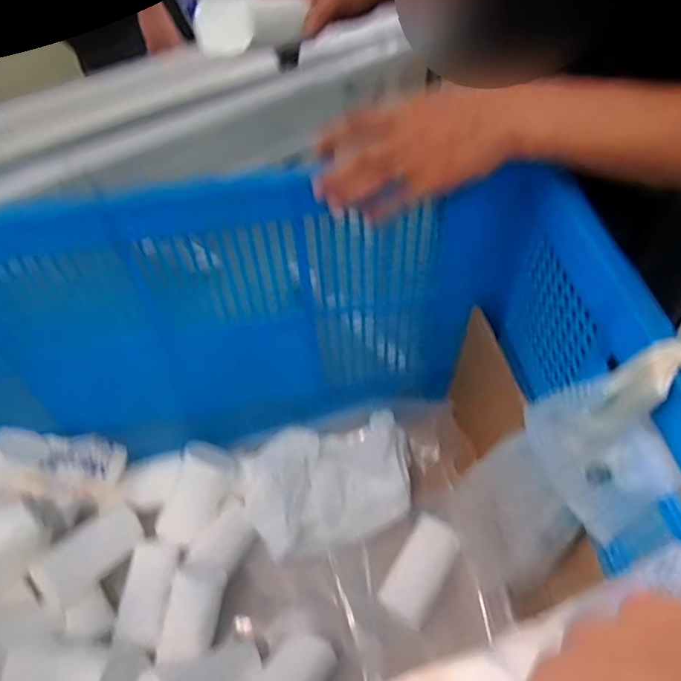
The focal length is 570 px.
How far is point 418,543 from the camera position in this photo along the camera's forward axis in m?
0.719

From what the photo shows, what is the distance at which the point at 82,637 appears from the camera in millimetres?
701

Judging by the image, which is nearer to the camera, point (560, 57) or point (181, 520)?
point (560, 57)

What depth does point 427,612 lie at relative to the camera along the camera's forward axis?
703mm

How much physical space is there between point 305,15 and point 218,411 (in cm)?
48.7

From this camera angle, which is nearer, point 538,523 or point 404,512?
point 538,523

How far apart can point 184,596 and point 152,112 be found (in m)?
0.737

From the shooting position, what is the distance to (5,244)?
500 millimetres

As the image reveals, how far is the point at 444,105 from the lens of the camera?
0.443 m

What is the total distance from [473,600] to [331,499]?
0.222m

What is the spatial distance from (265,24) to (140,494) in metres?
0.598

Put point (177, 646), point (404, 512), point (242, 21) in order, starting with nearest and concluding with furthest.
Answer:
1. point (242, 21)
2. point (177, 646)
3. point (404, 512)

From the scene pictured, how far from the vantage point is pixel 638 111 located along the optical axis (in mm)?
401

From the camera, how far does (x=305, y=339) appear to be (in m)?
0.689

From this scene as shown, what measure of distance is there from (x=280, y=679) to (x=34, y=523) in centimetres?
35.7

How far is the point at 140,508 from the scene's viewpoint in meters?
0.767

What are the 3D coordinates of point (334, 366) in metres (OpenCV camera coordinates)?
(-0.008, 0.034, 0.736)

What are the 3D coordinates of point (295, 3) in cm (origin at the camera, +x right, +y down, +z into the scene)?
(-4.6, -34.6, 59.4)

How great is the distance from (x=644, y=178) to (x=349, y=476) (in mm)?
498

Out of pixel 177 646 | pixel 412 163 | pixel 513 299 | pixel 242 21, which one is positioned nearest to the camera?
pixel 412 163

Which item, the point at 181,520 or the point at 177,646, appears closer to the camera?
the point at 177,646

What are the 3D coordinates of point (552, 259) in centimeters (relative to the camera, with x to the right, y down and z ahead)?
(18.6, -7.0, 50.1)

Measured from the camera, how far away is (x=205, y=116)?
0.973 meters
